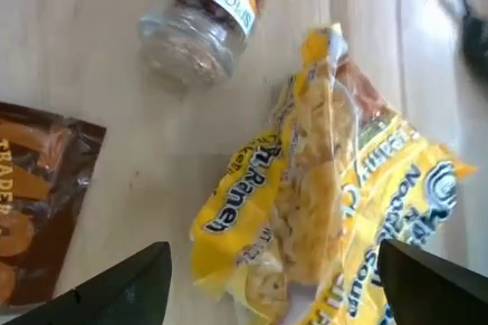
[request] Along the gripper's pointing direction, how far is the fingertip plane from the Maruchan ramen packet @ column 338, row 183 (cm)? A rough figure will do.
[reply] 3cm
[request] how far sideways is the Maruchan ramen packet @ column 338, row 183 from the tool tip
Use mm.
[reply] Right 21mm
